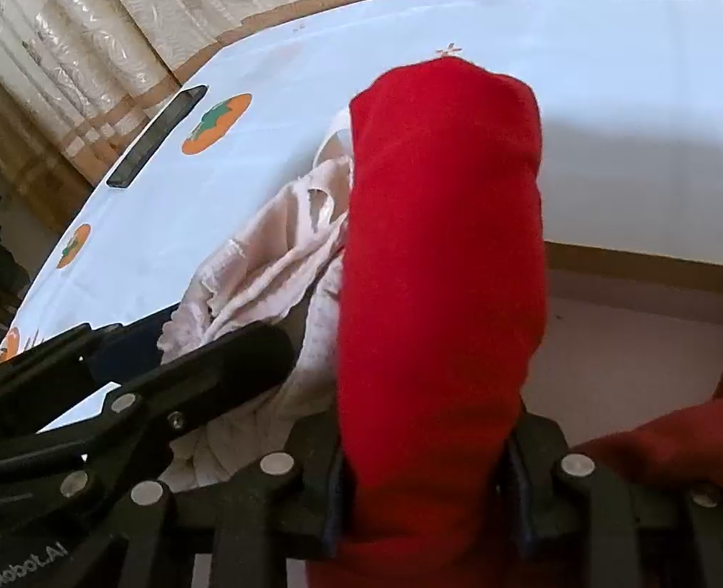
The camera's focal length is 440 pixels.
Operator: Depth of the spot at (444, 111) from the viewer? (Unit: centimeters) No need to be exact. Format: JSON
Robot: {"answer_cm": 8}
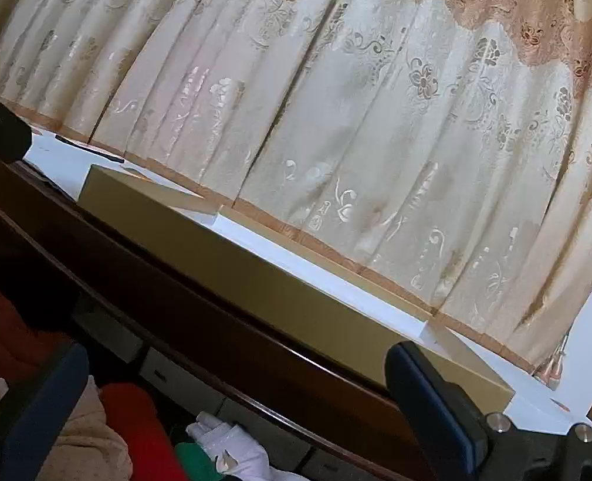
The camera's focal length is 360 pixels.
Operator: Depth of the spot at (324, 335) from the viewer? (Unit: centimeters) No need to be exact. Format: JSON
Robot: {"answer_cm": 18}
